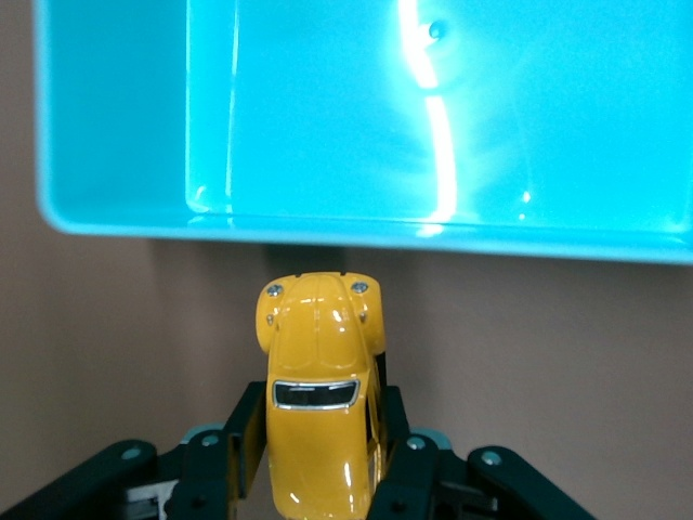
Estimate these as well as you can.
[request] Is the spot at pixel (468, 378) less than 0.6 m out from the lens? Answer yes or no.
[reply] Yes.
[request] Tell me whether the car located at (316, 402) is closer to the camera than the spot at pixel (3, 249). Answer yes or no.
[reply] Yes.
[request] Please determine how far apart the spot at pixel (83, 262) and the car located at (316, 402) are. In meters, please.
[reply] 0.223
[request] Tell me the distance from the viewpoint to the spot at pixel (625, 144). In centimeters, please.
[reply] 24.1
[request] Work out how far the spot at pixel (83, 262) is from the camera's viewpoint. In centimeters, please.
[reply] 27.9
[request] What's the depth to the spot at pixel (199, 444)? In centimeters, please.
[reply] 11.5
